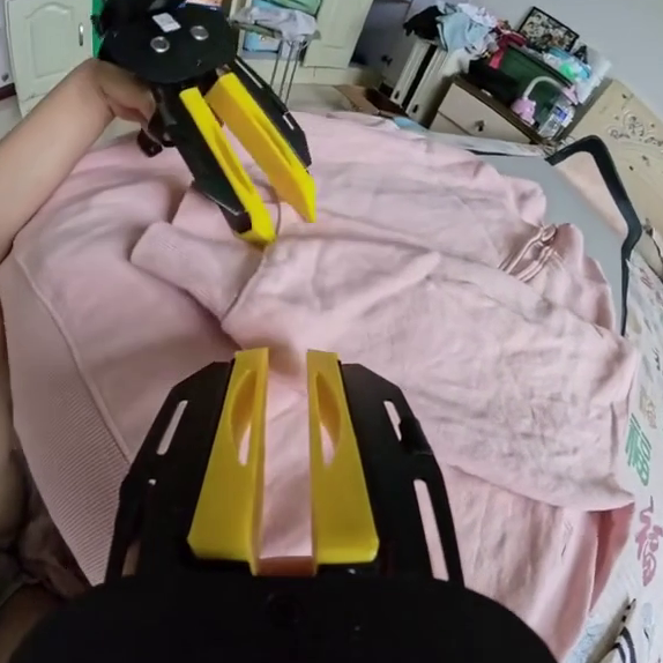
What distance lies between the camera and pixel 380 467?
0.244 feet

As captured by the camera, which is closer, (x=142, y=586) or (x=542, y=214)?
(x=142, y=586)

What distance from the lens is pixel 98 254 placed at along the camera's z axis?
0.604 ft

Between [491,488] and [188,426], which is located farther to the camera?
[491,488]

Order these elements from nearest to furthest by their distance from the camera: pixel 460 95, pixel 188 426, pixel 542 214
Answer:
pixel 188 426
pixel 542 214
pixel 460 95

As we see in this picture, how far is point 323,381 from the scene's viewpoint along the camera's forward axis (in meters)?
0.10

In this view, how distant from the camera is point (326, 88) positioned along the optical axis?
1945mm

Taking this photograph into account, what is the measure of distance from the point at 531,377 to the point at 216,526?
30.7cm

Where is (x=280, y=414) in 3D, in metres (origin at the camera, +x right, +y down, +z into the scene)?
(-0.029, 0.047, 0.179)

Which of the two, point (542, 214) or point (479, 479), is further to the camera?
point (542, 214)

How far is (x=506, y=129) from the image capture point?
4.389ft

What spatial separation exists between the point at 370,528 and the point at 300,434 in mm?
120

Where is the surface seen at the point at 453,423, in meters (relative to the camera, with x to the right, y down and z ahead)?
(0.090, 0.065, 0.223)

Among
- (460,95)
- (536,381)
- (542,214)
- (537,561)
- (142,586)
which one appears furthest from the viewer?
(460,95)

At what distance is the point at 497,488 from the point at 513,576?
0.07 m

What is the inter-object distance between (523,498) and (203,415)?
25.8 centimetres

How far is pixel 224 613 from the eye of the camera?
0.04 m

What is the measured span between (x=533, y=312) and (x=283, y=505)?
0.32 metres

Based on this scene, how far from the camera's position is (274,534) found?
143 millimetres

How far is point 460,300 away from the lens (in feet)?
0.92

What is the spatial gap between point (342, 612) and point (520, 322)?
323 mm

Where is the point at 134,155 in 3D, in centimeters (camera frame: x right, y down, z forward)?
(-17.7, -16.9, 24.3)

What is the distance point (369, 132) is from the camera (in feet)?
1.28
